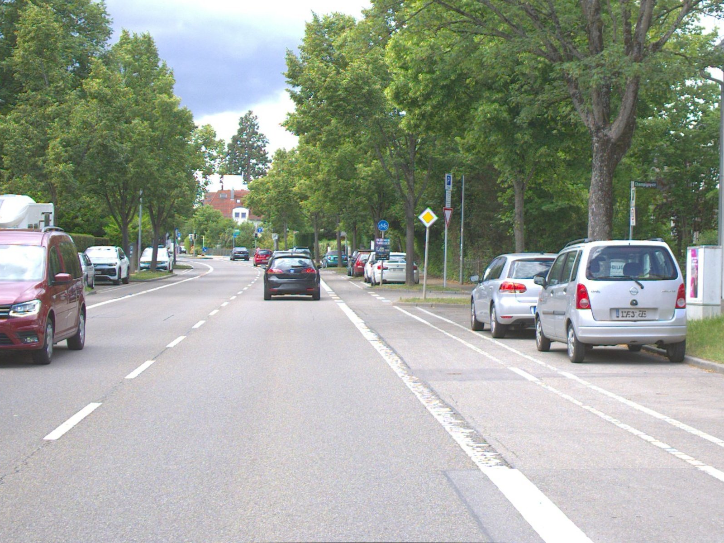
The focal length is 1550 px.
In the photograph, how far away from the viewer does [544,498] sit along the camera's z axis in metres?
9.65

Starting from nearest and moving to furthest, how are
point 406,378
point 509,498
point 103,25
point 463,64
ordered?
point 509,498, point 406,378, point 463,64, point 103,25

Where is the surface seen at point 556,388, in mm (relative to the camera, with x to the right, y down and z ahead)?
(2187, 1312, 17440)

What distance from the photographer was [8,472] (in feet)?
35.3

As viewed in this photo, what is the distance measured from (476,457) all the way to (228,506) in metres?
2.84

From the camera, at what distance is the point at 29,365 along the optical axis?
19975mm

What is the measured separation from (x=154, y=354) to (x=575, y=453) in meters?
11.6

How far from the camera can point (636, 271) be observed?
2206 centimetres

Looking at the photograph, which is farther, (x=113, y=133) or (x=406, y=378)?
(x=113, y=133)

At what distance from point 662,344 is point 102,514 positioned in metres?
13.1

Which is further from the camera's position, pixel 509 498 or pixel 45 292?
pixel 45 292

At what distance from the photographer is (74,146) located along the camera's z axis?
50256 mm

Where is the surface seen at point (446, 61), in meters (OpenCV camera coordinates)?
(2.25, -5.58, 41.46)

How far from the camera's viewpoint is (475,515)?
9070 millimetres

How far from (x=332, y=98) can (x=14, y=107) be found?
12071 millimetres

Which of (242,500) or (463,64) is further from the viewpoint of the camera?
(463,64)

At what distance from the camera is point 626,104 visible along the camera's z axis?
3628 centimetres

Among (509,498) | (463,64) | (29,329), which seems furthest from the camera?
(463,64)

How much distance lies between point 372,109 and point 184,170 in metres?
19.2

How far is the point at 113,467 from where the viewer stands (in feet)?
36.0

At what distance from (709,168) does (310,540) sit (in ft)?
165

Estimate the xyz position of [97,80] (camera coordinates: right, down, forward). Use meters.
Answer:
(-10.56, -7.61, 62.05)

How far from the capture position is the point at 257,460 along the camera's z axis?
11.3 metres
